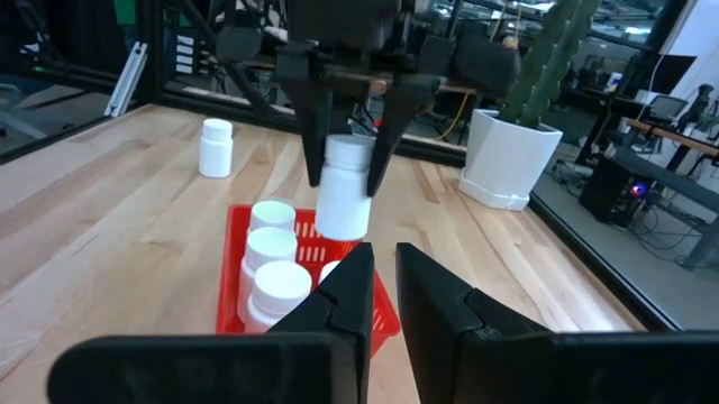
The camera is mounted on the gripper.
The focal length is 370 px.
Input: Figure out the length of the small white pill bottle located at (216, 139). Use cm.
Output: Approximately 7.8 cm
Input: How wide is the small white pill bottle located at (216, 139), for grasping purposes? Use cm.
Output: Approximately 3.9 cm
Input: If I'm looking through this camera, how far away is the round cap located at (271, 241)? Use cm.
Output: Approximately 26.4 cm
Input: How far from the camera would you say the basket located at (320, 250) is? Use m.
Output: Approximately 0.361 m
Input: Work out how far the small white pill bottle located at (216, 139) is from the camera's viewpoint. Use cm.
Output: Approximately 47.5 cm
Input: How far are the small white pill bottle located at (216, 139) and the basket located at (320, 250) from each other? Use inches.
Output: Approximately 8.9 in
